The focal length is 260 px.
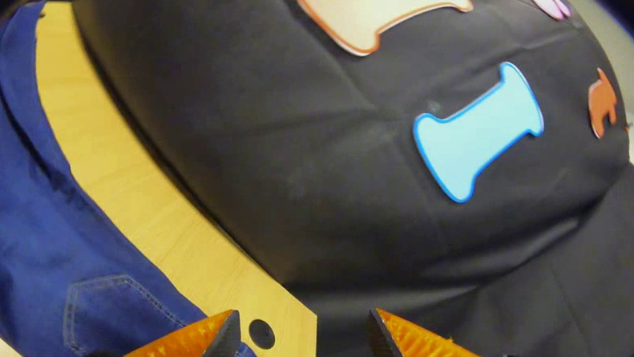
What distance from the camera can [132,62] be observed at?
0.335m

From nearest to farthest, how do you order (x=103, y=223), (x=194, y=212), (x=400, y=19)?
(x=103, y=223)
(x=400, y=19)
(x=194, y=212)

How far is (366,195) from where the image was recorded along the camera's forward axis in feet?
1.393

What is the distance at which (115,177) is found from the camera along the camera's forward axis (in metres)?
0.278

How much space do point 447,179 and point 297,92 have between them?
0.993ft

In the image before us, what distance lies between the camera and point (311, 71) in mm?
353

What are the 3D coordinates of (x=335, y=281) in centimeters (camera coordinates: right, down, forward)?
(4.0, 24.0, 49.2)

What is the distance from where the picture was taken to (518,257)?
0.492 m

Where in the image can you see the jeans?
(13, 230)

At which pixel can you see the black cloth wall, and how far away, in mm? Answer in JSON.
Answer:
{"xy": [317, 152], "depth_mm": 398}

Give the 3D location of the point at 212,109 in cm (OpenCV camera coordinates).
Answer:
(-16.5, -12.8, 37.3)

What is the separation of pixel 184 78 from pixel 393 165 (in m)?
0.380

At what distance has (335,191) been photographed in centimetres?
42.2

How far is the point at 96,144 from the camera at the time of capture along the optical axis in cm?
26.9

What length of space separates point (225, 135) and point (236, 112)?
0.045m

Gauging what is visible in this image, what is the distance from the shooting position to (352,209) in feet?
1.422

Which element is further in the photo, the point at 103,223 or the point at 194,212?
the point at 194,212

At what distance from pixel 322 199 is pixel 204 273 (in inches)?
9.16

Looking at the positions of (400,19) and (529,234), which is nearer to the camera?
(400,19)
